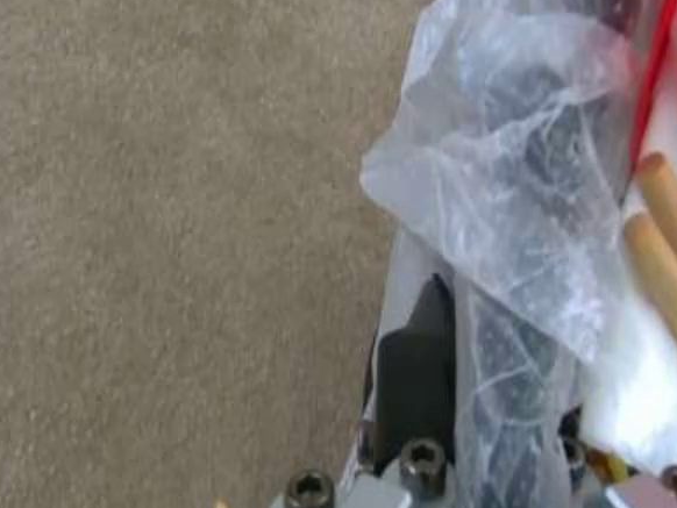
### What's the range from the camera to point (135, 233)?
around 0.423 m

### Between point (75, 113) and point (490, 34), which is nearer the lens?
point (490, 34)

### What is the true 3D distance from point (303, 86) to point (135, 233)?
around 0.166 m

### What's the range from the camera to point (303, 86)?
around 0.497 m

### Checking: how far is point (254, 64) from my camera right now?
around 0.493 m

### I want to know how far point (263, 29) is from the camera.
around 0.508 m

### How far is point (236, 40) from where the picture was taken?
around 0.498 m

